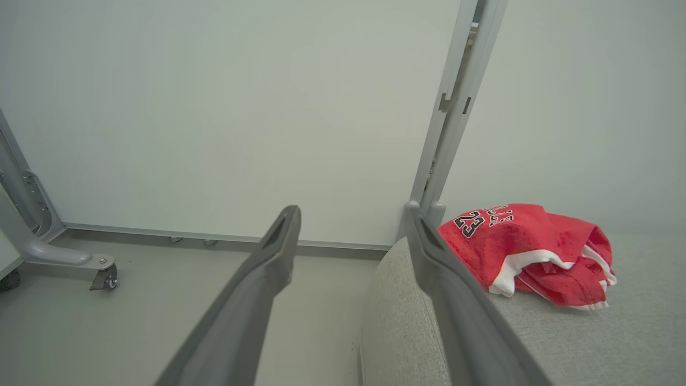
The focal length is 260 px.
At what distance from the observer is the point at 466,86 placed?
0.515m

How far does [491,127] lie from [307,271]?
569 mm

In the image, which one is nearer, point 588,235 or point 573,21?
point 588,235

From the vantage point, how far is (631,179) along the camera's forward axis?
57.8 centimetres

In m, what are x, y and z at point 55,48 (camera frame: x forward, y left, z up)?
(0.460, 0.547, 0.313)

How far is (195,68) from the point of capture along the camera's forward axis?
49.7 centimetres

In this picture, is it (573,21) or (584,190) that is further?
(584,190)

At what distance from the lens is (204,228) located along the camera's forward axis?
2.275 feet

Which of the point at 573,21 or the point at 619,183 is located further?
the point at 619,183

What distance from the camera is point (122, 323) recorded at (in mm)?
553

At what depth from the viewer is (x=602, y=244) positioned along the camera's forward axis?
11.01 inches

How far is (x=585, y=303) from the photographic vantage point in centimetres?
23.7

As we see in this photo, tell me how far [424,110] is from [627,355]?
1.592ft

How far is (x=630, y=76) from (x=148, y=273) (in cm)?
117.0

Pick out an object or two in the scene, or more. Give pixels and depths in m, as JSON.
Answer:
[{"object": "grey seat", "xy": [407, 322], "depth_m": 0.303}]

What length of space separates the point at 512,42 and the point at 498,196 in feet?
1.050

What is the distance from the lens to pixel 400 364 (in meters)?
0.282

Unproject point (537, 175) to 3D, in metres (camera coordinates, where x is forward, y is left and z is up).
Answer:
(0.589, -0.445, 0.087)
